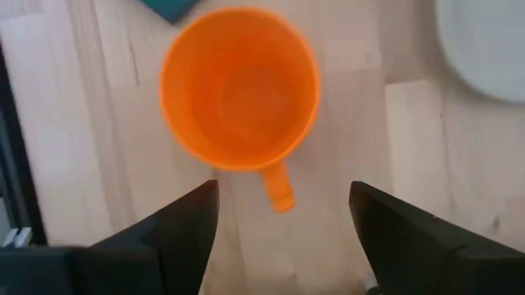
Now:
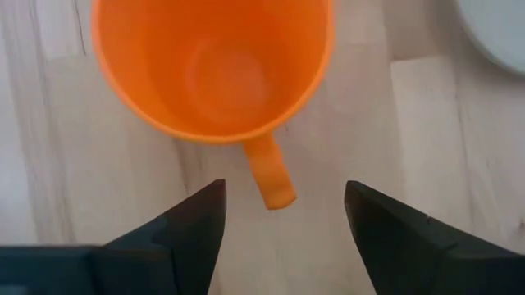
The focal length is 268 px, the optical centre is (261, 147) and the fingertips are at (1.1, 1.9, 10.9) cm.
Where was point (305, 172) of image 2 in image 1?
[312, 175]
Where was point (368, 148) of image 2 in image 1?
[364, 156]
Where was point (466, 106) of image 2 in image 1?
[450, 124]
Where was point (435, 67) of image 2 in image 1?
[425, 89]
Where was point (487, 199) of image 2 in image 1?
[466, 198]
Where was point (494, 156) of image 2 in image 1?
[473, 164]
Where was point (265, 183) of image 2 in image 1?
[274, 195]
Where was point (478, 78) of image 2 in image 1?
[461, 100]
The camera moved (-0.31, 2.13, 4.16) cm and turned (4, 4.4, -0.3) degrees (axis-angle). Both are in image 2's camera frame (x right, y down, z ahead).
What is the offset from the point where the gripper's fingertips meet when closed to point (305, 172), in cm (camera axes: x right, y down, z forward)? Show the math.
Same point in image 1: (312, 175)
Lens distortion: small
Corrected for the turn = (312, 175) rotated by (-4, -4.4, 0.3) degrees = (291, 194)
Shift in y = 194 - 172 = 22 px
Pixels from centre = 194 - 147 = 47 px
Depth = (focal length * move down - pixels from centre * move ahead) / shift = (268 * 2.13 - 47 * 4.16) / 22 = (570.84 - 195.52) / 22 = 375.32 / 22 = 17.1 cm
Right of the camera = (x - centre x) * depth / focal length = (305 - 261) * 17.1 / 268 = 2.8 cm
Down from the camera = (y - centre y) * depth / focal length = (172 - 147) * 17.1 / 268 = 1.6 cm
Offset = (right, down, depth) - fingertips = (2.8, 1.6, 17.1) - (1.1, 1.9, 10.9) = (1.7, -0.3, 6.2) cm
If I closed now, would that point be between the fingertips? no
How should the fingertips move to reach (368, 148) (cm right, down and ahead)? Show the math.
Same point in image 1: (364, 156)
Lens distortion: small
Corrected for the turn = (364, 156) rotated by (-4, -4.4, 0.3) degrees = (341, 175)
Shift in x = 341 - 368 = -27 px
Pixels from centre = 341 - 261 = 80 px
Depth = (focal length * move right - pixels from centre * move ahead) / shift = (268 * (-0.31) - 80 * 4.16) / (-27) = (-83.08 - 332.8) / (-27) = -415.88 / (-27) = 15.4 cm
Right of the camera = (x - centre x) * depth / focal length = (368 - 261) * 15.4 / 268 = 6.1 cm
Down from the camera = (y - centre y) * depth / focal length = (148 - 147) * 15.4 / 268 = 0.1 cm
Offset = (right, down, depth) - fingertips = (6.1, 0.1, 15.4) - (1.1, 1.9, 10.9) = (5.0, -1.8, 4.5) cm
If I closed now, would that point be between the fingertips? no
